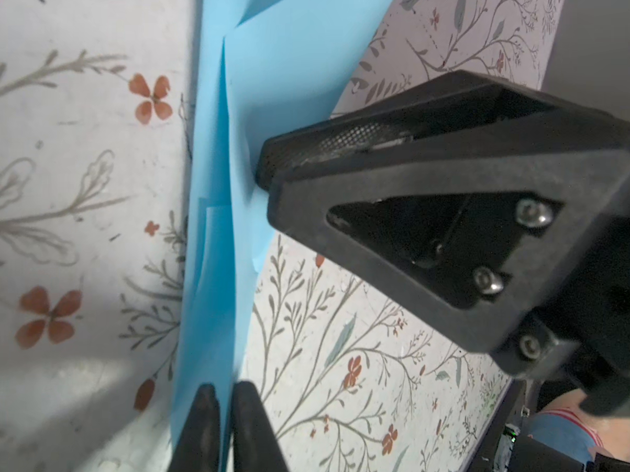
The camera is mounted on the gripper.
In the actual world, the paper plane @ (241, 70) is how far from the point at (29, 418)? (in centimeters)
9.9
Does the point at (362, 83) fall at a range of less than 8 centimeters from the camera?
No.
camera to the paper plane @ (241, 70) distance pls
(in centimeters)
10.0
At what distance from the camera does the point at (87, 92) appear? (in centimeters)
6.7
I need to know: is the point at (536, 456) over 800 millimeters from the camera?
No.
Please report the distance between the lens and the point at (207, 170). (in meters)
0.097
